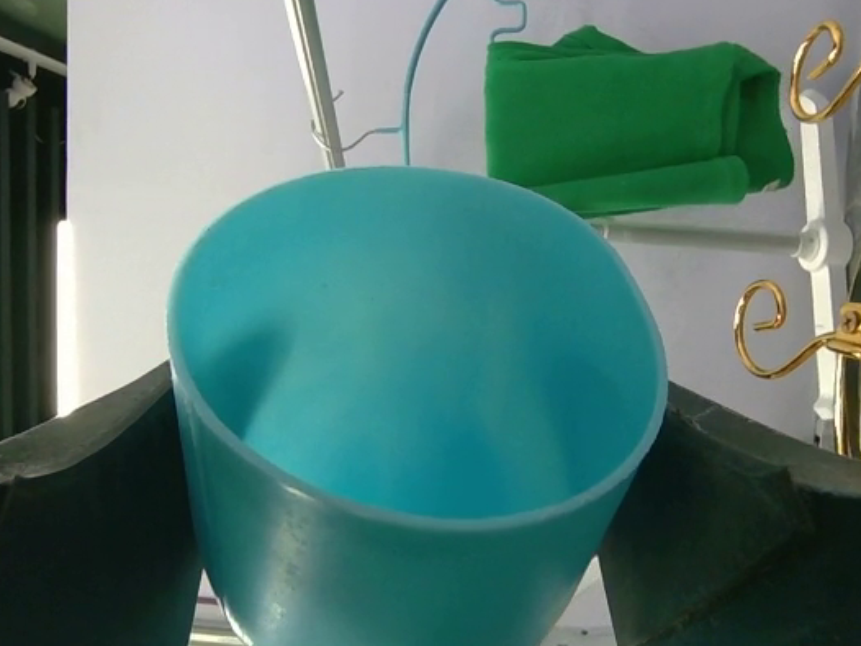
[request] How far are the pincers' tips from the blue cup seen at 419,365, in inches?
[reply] 0.3 inches
